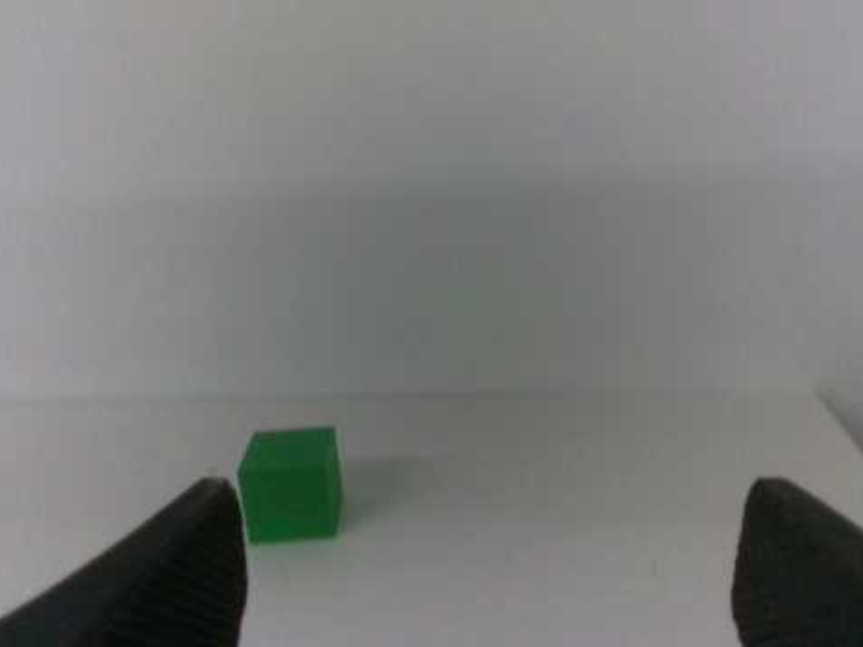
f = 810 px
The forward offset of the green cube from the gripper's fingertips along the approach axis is 311 millimeters.
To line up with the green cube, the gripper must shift left.
